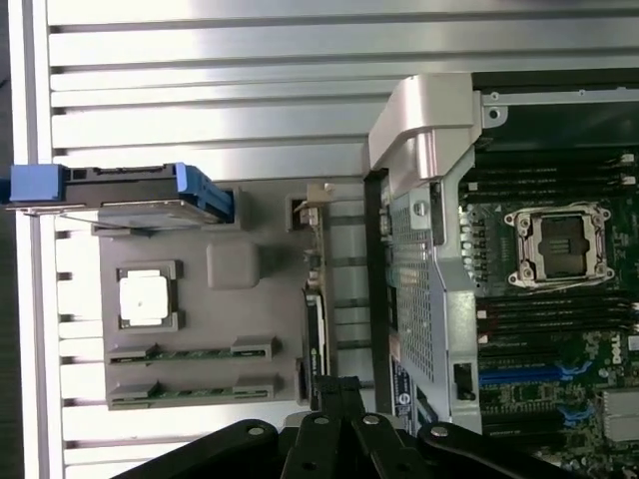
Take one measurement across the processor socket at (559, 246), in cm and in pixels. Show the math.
Actual span: about 8.3 cm
Opposite edges: (517, 249), (604, 243)
Span in the image = sqrt((604 - 517)^2 + (249 - 243)^2) = 87 px
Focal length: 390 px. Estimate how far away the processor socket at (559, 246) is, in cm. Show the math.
Distance from the camera = focal length * actual span / span in the image = 390 * 8.3 / 87 = 37.2 cm
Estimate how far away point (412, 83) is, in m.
0.21
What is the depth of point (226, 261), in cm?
35.4
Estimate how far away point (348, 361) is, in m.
0.38
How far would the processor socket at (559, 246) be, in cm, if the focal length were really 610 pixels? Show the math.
Distance from the camera = focal length * actual span / span in the image = 610 * 8.3 / 87 = 58.2 cm
